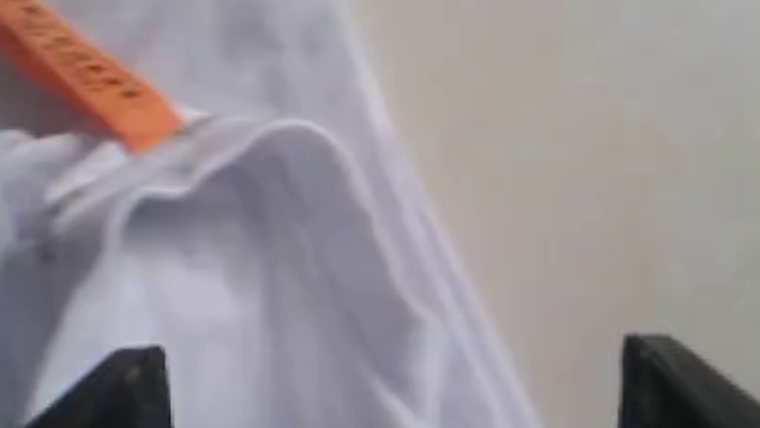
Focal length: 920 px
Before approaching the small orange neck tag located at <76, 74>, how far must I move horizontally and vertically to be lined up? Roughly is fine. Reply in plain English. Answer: Shift it 7cm to the left and 2cm up.
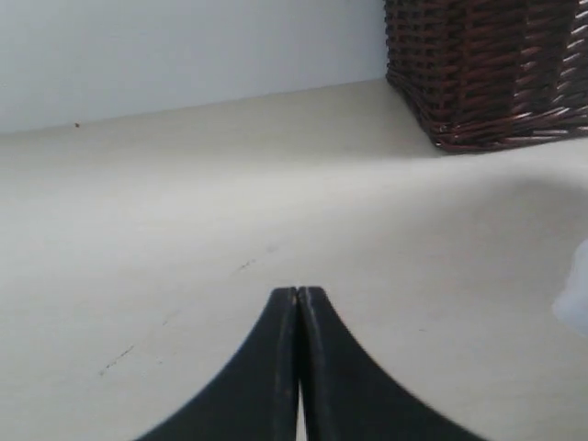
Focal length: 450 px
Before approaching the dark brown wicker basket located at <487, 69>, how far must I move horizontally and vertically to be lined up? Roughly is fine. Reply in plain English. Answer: Shift it 18cm to the right and 4cm up.
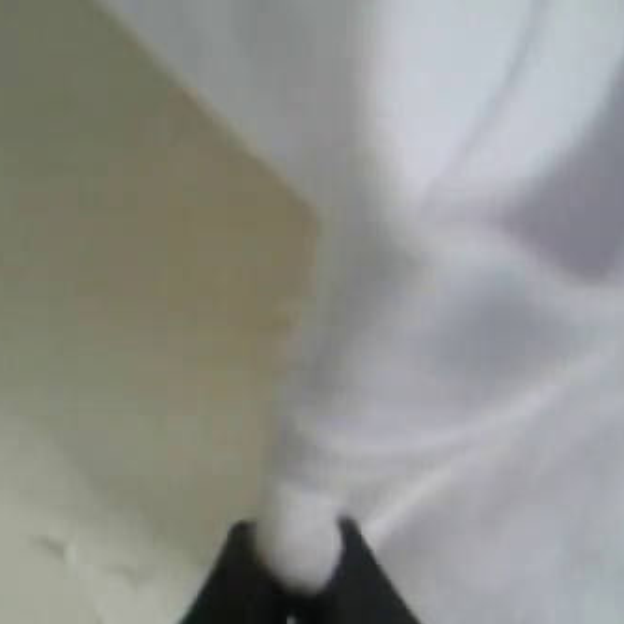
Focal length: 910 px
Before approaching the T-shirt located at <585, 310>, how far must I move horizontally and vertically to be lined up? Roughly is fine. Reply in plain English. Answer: Shift it 4cm to the right and 3cm up.
